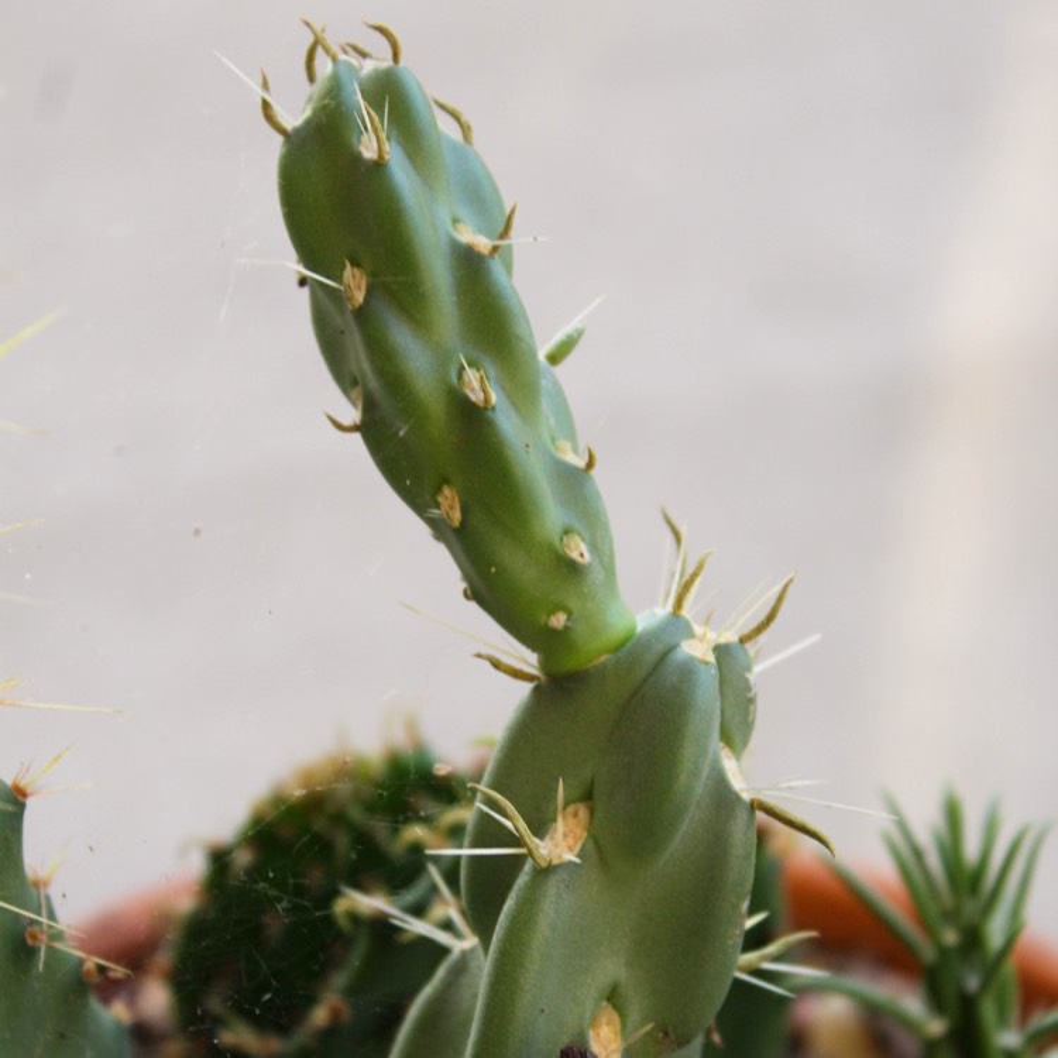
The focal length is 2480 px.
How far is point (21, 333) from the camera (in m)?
0.256
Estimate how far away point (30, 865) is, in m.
0.256
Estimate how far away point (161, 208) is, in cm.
26.8
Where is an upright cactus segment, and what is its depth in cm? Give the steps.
Position in the image: (446, 354)
Opposite edges: (316, 33), (581, 665)
Apparent size = √((581 − 316)² + (665 − 33)²) = 685 px
Real size ≈ 6.5 cm
Distance = focal length × real size ÷ apparent size = 2480 × 6.5 ÷ 685 = 23.5 cm
